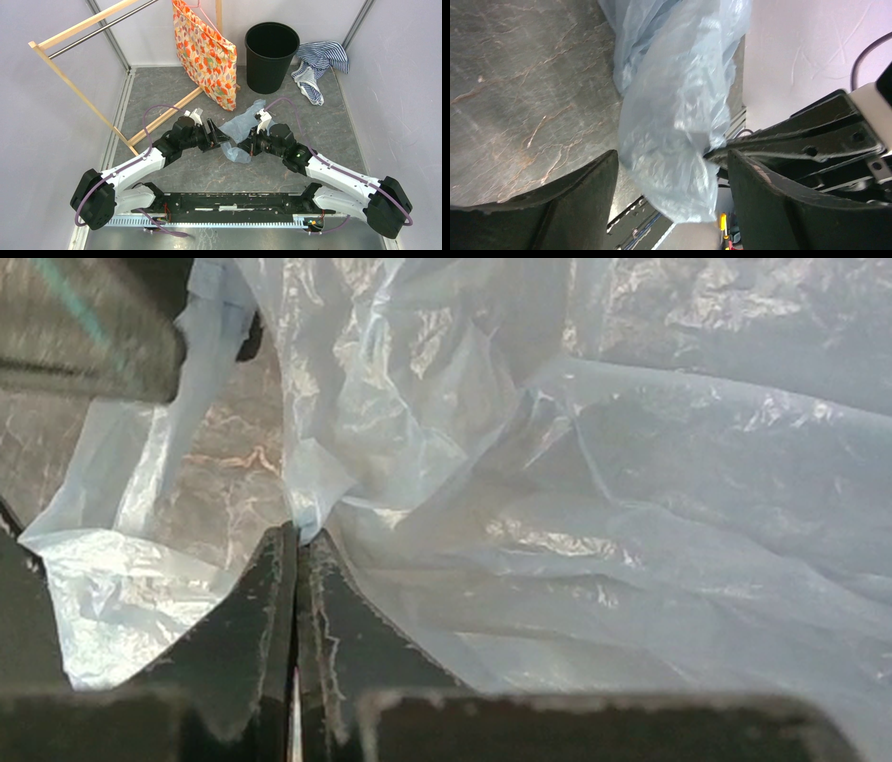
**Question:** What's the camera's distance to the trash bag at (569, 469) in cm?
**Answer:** 24.9

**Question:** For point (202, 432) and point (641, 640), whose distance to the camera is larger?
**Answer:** point (202, 432)

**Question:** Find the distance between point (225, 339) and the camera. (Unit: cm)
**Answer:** 19.9

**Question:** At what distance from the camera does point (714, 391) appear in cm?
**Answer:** 24.2

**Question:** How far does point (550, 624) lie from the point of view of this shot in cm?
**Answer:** 24.8

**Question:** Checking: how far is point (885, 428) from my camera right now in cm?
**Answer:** 23.3

